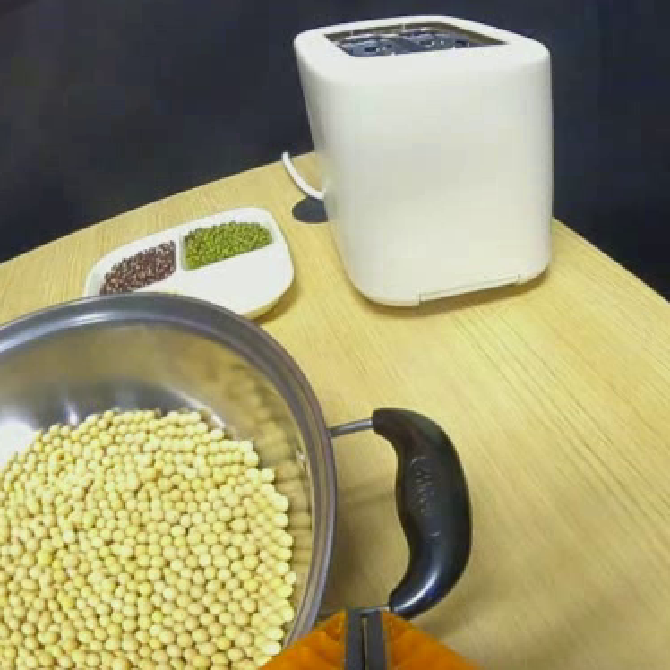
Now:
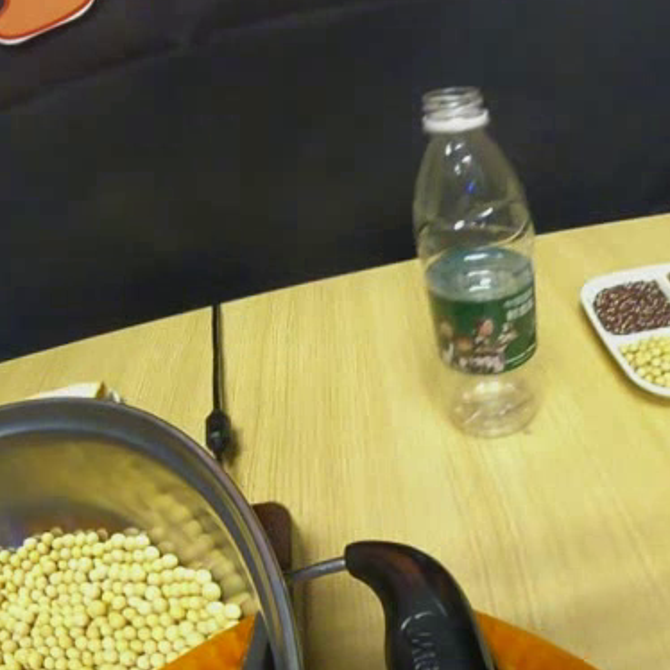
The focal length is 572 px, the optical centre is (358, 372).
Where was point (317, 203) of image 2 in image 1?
out of view
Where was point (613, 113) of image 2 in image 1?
[197, 79]
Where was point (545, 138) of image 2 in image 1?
[127, 119]
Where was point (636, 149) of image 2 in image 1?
[231, 109]
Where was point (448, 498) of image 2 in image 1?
out of view
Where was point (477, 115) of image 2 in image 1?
out of view
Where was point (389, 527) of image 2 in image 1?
out of view
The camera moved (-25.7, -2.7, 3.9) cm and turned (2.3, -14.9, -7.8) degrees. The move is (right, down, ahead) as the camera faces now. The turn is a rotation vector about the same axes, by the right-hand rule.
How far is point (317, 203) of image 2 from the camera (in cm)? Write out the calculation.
Match in image 1: out of view, so can't triangulate
Depth by eye ≈ 56.9 cm
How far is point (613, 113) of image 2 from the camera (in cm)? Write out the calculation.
Match in image 1: (197, 79)
Lens distortion: too large to triangulate
Depth by eye ≈ 51.4 cm
